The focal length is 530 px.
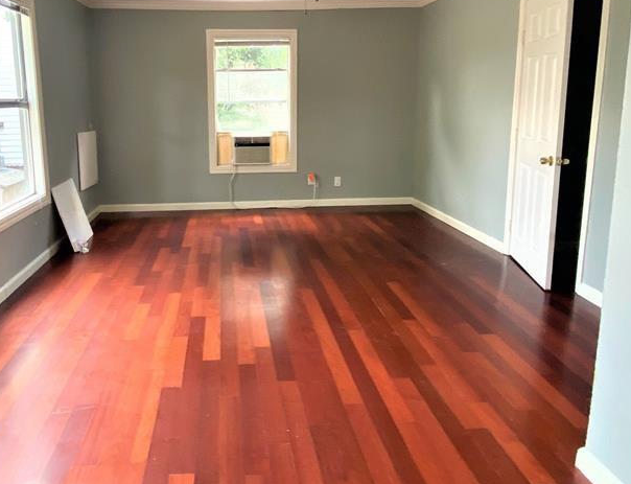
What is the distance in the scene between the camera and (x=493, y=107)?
15.8ft

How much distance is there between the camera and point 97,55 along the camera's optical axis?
18.7 feet

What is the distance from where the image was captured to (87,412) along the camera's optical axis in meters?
2.27

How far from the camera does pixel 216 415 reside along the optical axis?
2303mm

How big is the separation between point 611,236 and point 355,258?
2.76m

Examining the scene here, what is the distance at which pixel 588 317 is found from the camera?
3492 millimetres

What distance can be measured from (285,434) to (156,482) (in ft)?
1.81

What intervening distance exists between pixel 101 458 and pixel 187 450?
0.33 m

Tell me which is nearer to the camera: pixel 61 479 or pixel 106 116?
pixel 61 479

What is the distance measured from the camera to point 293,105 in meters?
6.22

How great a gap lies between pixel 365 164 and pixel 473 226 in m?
1.76

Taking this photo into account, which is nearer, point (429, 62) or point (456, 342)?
point (456, 342)

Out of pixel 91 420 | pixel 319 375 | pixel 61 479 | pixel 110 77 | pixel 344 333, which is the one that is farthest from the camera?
pixel 110 77

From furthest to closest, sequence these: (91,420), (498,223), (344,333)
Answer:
(498,223)
(344,333)
(91,420)

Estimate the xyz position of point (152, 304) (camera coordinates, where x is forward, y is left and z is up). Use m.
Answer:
(3.49, 1.12, -0.42)

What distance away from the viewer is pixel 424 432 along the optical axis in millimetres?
2263

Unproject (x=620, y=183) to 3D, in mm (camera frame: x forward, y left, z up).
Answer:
(1851, -991, 198)

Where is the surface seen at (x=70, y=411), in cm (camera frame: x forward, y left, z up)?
(227, 109, -75)

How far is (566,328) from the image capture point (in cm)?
331

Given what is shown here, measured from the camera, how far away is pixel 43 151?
163 inches

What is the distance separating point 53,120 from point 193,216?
2.00 m

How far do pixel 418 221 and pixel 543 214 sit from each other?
208cm
